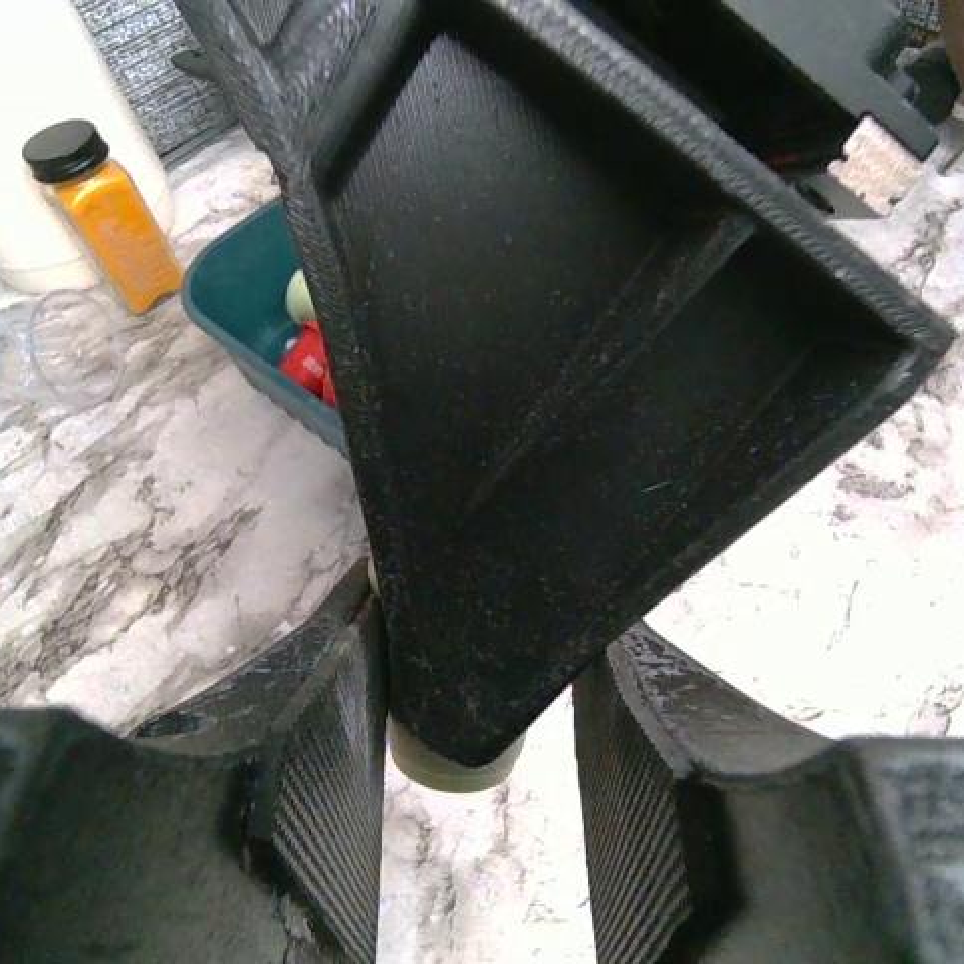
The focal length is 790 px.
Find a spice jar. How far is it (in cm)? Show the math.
Pixel: (91, 189)
Opposite edges: (76, 233), (135, 191)
Span in pixels = sqrt((135 - 76)**2 + (233 - 191)**2) = 72 px
Physical span ~ 4.1 cm
Depth = focal length * physical span / span in pixels = 790 * 4.1 / 72 = 45.0 cm
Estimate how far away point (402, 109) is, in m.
0.075
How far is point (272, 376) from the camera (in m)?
0.353
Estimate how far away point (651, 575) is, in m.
0.093
